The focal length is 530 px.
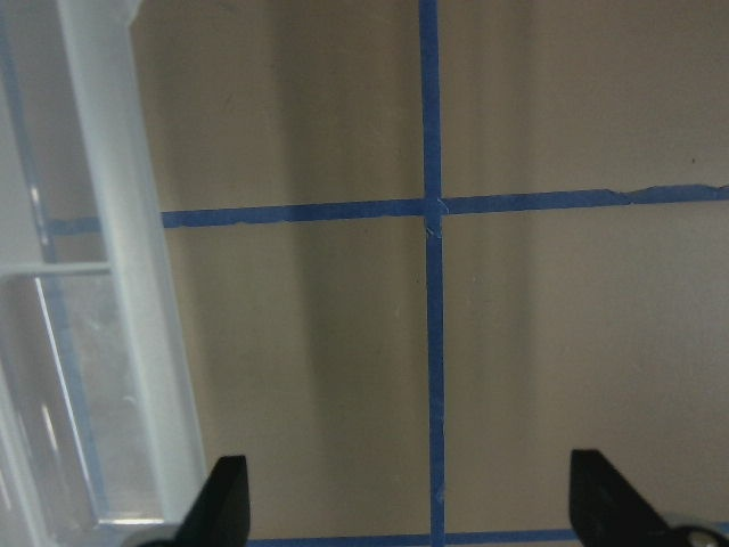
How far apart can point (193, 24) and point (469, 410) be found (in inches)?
11.24

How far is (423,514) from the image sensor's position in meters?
0.375

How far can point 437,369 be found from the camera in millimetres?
343

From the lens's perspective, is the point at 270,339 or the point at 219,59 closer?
the point at 219,59

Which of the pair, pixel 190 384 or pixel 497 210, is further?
pixel 190 384

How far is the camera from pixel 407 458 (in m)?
0.362

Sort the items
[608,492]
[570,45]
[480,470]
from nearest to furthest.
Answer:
[608,492], [570,45], [480,470]

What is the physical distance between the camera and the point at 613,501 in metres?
0.119

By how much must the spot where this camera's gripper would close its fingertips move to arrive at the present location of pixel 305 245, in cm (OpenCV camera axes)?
(-4.9, -7.5, 16.1)

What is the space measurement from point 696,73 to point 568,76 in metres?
0.070

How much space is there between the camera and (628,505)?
0.115 meters

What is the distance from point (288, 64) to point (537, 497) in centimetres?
32.6

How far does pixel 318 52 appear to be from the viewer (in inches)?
11.42

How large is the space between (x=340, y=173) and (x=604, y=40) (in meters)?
0.161

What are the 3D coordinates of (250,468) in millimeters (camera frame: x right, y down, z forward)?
(-81, 135, 367)

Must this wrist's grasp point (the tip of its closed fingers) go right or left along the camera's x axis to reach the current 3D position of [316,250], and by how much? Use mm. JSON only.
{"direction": "left", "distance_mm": 43}

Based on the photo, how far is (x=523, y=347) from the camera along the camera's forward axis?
33.7cm

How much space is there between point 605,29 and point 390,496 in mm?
321

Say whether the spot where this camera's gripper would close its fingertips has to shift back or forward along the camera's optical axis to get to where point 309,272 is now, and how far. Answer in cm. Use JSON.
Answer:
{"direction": "forward", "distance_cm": 16.6}

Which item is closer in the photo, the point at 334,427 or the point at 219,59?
the point at 219,59

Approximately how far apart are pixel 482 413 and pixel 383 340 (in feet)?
0.276

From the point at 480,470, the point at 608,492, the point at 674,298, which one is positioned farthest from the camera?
the point at 480,470

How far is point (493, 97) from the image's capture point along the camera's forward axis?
295mm

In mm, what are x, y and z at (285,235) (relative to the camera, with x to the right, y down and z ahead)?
(-49, -23, 319)

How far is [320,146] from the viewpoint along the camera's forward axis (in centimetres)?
30.4

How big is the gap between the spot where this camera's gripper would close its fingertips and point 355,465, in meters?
0.218

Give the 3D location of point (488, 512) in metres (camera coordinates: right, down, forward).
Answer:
(0.086, 0.169, 0.374)
